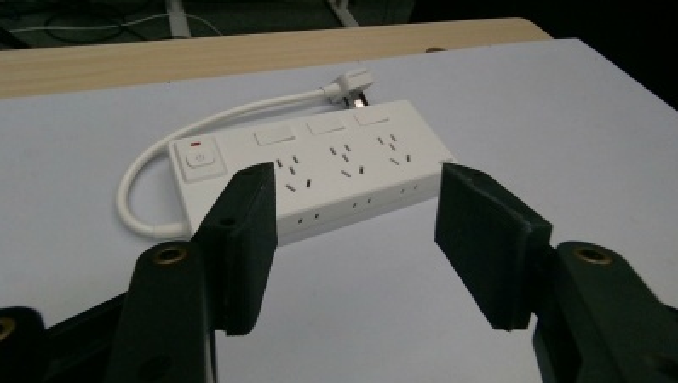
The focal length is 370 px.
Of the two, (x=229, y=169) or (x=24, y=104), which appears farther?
(x=24, y=104)

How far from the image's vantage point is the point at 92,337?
6.5 centimetres

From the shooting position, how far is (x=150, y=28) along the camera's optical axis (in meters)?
1.49

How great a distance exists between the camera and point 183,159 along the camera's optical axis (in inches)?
9.84

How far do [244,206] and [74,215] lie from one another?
217mm

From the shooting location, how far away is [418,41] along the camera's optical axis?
19.77 inches

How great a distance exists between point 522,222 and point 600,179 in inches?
14.52

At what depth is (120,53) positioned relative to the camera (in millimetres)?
374

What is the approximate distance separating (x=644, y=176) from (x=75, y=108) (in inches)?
21.52

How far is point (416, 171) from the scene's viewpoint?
0.951 feet

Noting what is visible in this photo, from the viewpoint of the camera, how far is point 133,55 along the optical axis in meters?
0.38

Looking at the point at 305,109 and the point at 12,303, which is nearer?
the point at 12,303

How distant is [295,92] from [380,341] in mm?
237

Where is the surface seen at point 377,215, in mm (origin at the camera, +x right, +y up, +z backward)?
(29, -18, -287)

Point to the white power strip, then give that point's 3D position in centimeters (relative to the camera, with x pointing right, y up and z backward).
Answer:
(312,167), at (-1.9, 1.7, -27.0)

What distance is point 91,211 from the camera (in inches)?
9.50

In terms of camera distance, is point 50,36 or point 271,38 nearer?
point 271,38

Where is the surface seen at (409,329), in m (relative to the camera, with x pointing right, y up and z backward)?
(0.045, -0.088, -0.238)
